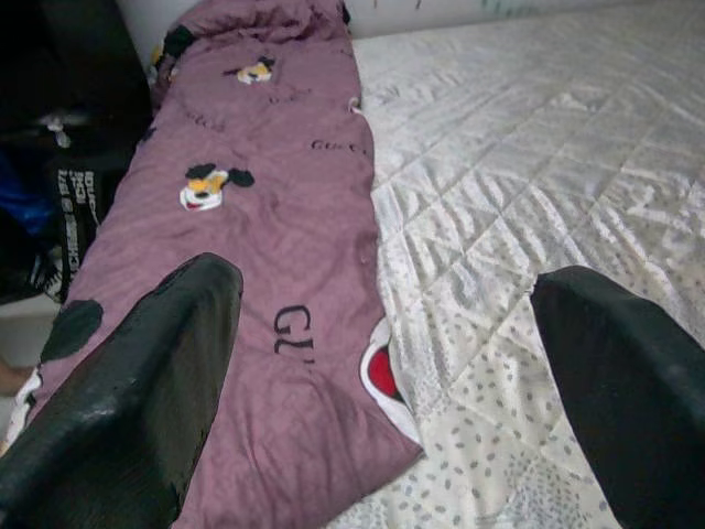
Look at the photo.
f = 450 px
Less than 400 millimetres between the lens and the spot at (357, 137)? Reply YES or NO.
NO
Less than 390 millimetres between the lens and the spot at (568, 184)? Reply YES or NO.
NO
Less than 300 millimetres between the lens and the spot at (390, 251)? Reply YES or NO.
NO
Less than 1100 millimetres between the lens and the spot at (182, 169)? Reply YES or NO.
YES
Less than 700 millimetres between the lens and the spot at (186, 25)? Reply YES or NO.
NO
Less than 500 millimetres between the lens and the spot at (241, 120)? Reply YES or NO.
NO
